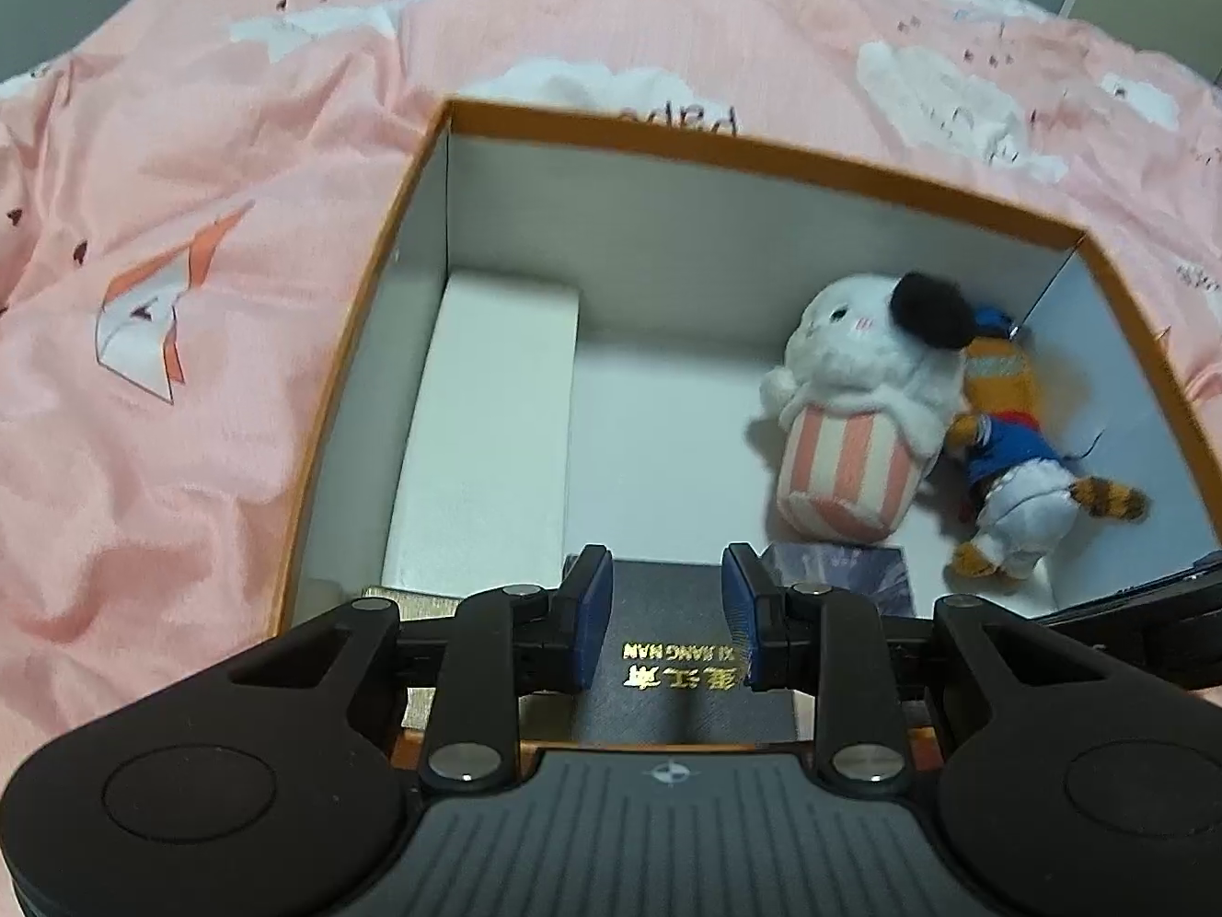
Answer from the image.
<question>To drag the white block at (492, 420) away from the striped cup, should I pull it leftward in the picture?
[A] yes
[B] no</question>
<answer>A</answer>
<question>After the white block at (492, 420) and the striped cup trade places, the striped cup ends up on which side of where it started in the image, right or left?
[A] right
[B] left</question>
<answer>B</answer>
